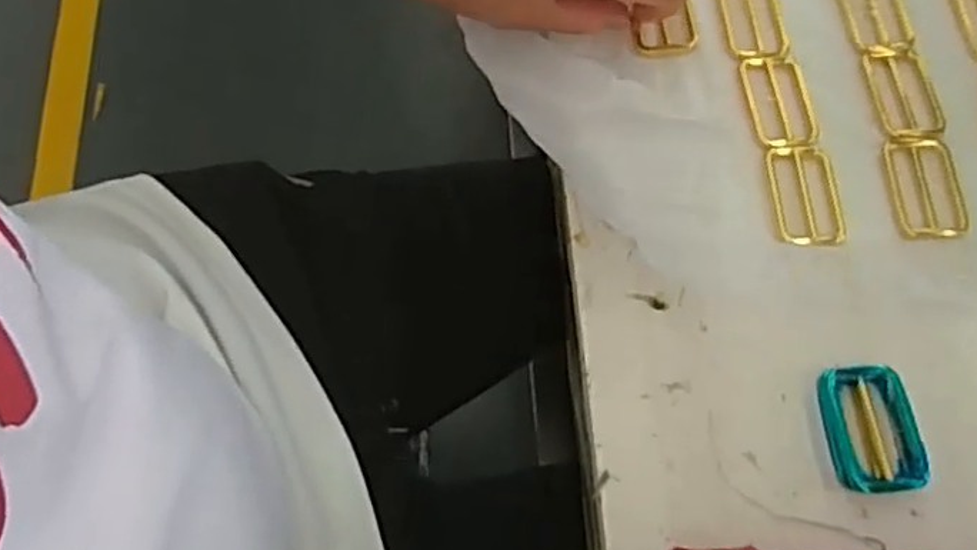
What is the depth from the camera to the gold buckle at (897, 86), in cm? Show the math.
Edges: (882, 47), (913, 137)
Actual size parallel to the image plane ≈ 4.6 cm
Size in the image = √((913 − 882)² + (137 − 47)²) = 95 px
Focal length ≈ 850 px
Depth = focal length × actual size / size in the image = 850 × 4.6 / 95 = 41.2 cm
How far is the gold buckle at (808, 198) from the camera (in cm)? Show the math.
Edges: (804, 146), (804, 245)
Actual size parallel to the image plane ≈ 4.6 cm
Size in the image = 245 − 146 = 99 px
Depth = focal length × actual size / size in the image = 850 × 4.6 / 99 = 39.5 cm
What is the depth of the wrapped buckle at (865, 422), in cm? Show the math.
Edges: (872, 364), (872, 494)
Actual size parallel to the image plane ≈ 5.3 cm
Size in the image = 494 − 364 = 130 px
Depth = focal length × actual size / size in the image = 850 × 5.3 / 130 = 34.7 cm
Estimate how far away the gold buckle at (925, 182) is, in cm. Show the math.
Edges: (911, 138), (936, 238)
Actual size parallel to the image plane ≈ 4.8 cm
Size in the image = √((936 − 911)² + (238 − 138)²) = 103 px
Depth = focal length × actual size / size in the image = 850 × 4.8 / 103 = 39.6 cm
